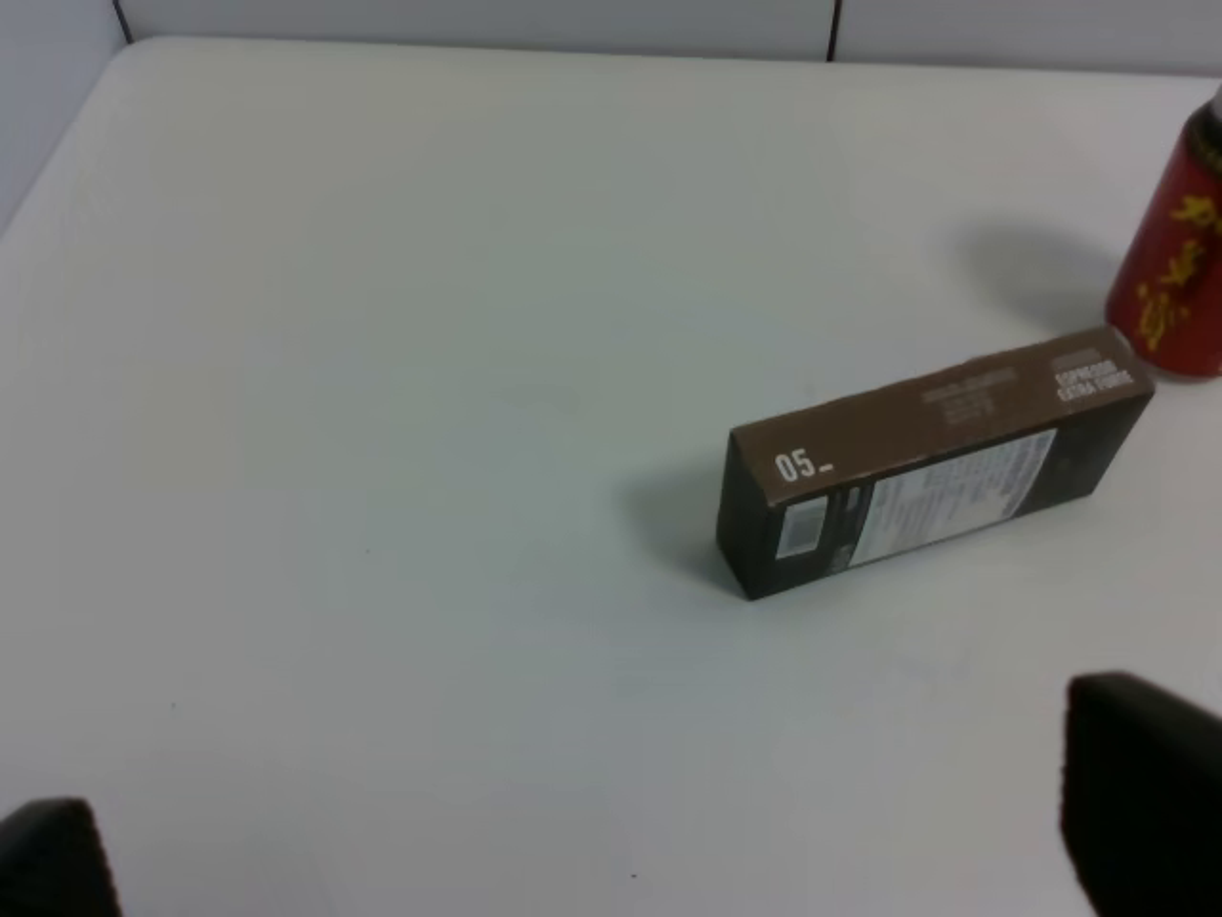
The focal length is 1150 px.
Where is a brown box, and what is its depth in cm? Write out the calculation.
Position in the image: (936, 457)
Edges: (716, 522), (1154, 393)
Size in pixels = √((1154 - 716)² + (522 - 393)²) = 457 px
Real size ≈ 15.9 cm
Depth = focal length × real size / size in pixels = 1150 × 15.9 / 457 = 40.0 cm
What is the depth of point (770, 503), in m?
0.372
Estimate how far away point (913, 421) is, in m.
0.393
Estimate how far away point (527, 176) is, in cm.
58.8
